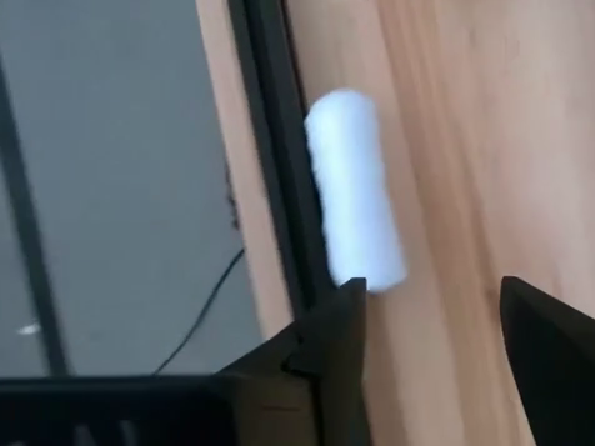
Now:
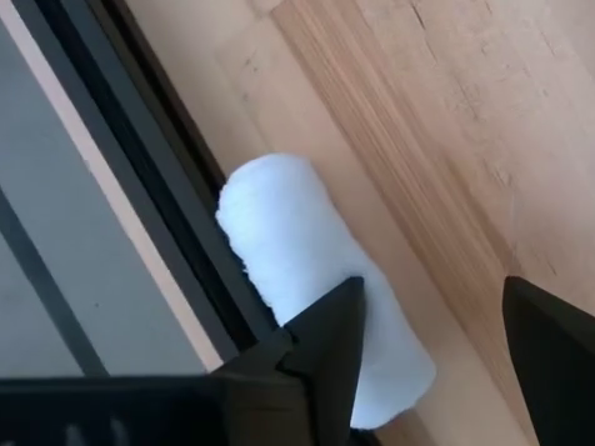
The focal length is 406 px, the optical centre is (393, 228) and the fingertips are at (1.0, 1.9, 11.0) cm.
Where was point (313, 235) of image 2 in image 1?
[361, 167]
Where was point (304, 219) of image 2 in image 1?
[359, 152]
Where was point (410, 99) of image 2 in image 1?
[448, 87]
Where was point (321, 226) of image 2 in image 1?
[368, 163]
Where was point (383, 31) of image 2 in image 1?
[445, 36]
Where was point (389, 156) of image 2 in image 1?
[421, 118]
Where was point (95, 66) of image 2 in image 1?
out of view
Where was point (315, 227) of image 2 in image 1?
[364, 162]
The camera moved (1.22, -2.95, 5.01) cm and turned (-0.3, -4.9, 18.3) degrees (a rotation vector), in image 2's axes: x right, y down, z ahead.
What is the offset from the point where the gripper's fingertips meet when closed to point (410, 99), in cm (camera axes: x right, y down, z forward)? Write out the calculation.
Match in image 1: (448, 87)
Lens distortion: small
Corrected for the turn = (448, 87) rotated by (0.3, 4.9, -18.3) degrees = (435, 67)
Shift in y = 67 - 99 = -32 px
Pixels from centre = 67 - 228 = -161 px
Depth = (focal length × move down - pixels from centre × move ahead) / shift = (406 × (-2.95) - (-161) × 5.01) / (-32) = (-1197.7 - (-806.61)) / (-32) = -391.09 / (-32) = 12.2 cm
Right of the camera = (x - centre x) × depth / focal length = (410 - 393) × 12.2 / 406 = 0.5 cm
Down from the camera = (y - centre y) × depth / focal length = (99 - 228) × 12.2 / 406 = -3.9 cm
Offset = (right, down, depth) - fingertips = (0.5, -3.9, 12.2) - (1.0, 1.9, 11.0) = (-0.5, -5.8, 1.2) cm
Between the fingers? no
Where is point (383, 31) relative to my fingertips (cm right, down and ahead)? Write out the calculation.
Match in image 1: (445, 36)
Lens distortion: small
Corrected for the turn = (445, 36) rotated by (0.3, 4.9, -18.3) degrees = (416, 20)
Shift in x = 416 - 383 = 33 px
Pixels from centre = 416 - 393 = 23 px
Depth = (focal length × move right - pixels from centre × move ahead) / shift = (406 × 1.22 - 23 × 5.01) / 33 = (495.32 - 115.23) / 33 = 380.09 / 33 = 11.5 cm
Right of the camera = (x - centre x) × depth / focal length = (383 - 393) × 11.5 / 406 = -0.3 cm
Down from the camera = (y - centre y) × depth / focal length = (31 - 228) × 11.5 / 406 = -5.6 cm
Offset = (right, down, depth) - fingertips = (-0.3, -5.6, 11.5) - (1.0, 1.9, 11.0) = (-1.3, -7.5, 0.5) cm
Between the fingers? no
